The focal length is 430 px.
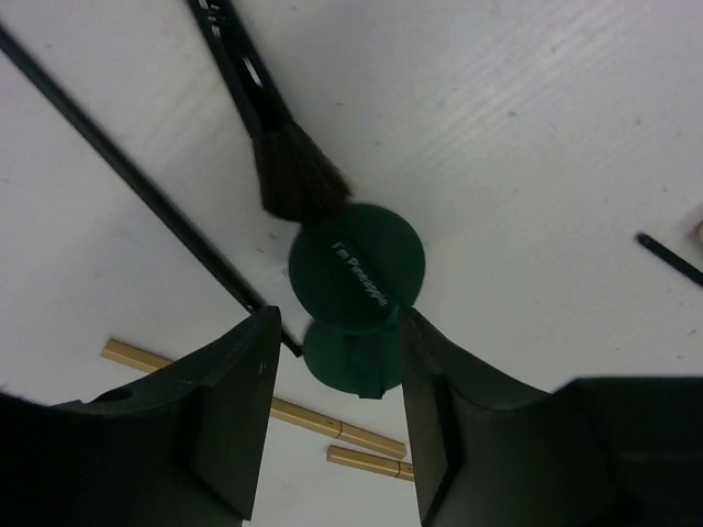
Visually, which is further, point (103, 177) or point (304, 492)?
point (304, 492)

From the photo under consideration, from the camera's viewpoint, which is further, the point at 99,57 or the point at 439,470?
the point at 99,57

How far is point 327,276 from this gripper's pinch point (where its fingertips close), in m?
0.017

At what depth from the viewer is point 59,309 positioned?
0.169 m

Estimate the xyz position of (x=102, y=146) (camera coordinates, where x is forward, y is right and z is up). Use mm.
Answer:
(136, -81, 39)

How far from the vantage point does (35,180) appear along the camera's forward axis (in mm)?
142

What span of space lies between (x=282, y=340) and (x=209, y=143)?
85 millimetres

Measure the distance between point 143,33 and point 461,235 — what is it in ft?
0.399

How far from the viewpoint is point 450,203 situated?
15.4cm

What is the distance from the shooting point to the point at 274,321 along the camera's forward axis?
0.448 feet

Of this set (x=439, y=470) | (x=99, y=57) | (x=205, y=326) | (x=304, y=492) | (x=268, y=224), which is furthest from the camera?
(x=304, y=492)

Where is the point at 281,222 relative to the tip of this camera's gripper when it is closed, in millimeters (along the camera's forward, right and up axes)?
(6, -20, 33)

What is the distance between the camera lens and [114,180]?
0.471 ft

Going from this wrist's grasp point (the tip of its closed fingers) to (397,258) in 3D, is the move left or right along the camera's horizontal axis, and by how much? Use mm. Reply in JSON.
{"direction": "right", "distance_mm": 22}

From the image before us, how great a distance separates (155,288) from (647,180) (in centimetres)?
18.8

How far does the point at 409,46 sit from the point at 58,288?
0.155 meters

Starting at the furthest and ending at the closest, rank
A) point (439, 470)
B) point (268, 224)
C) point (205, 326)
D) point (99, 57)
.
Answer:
point (205, 326) > point (268, 224) > point (99, 57) > point (439, 470)

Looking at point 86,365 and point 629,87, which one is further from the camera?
point 86,365

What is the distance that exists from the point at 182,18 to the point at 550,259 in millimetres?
151

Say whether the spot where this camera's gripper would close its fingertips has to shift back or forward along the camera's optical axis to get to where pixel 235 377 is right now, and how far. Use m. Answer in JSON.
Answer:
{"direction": "back", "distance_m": 0.056}

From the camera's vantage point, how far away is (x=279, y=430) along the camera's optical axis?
214 mm

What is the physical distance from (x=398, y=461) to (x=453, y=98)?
18.5 cm

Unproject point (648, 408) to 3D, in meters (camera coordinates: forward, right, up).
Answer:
(0.033, 0.023, -0.011)

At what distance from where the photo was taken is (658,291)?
0.180 meters

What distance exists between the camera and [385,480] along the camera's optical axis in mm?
240

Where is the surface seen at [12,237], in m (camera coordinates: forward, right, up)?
(0.152, -0.123, 0.011)

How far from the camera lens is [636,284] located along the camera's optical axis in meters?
0.178
